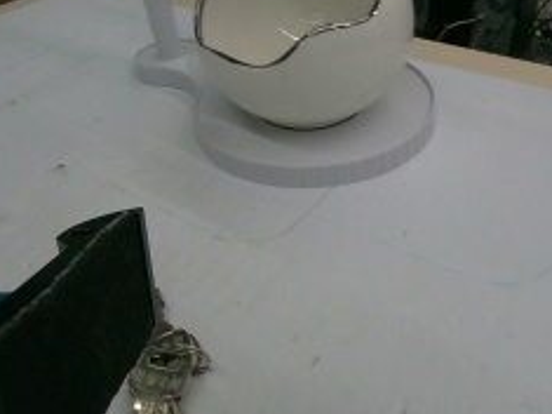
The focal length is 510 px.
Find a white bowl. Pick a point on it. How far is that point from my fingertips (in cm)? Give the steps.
Where the fingertips would meet: at (380, 236), depth ≈ 11.2 cm
White bowl: at (304, 17), depth ≈ 35.9 cm
Forward = object depth - fingertip depth = 35.9 - 11.2 = 24.7 cm
Right of the fingertips ≈ -3.4 cm
Down from the fingertips ≈ -13.9 cm
Total distance = √(forward² + right² + down²) = √(24.7² + (-3.4)² + (-13.9)²) = 28.5 cm
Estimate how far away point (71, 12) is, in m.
0.539
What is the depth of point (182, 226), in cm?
28.3
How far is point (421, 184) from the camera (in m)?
0.303
